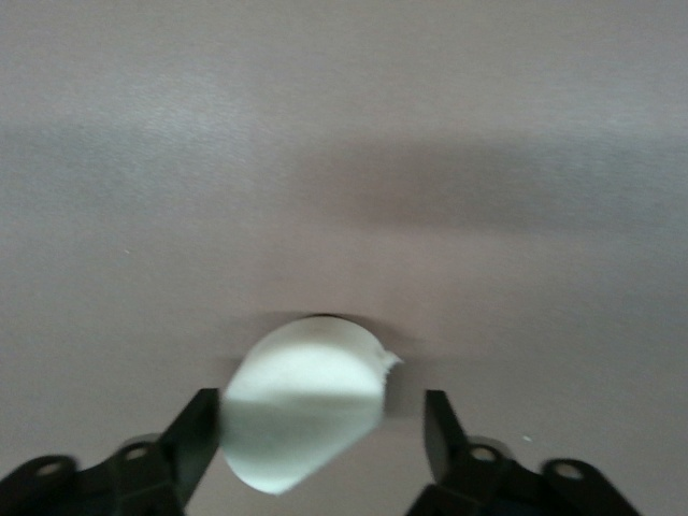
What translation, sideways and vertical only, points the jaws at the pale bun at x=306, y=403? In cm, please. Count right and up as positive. [-0.2, +2.2]
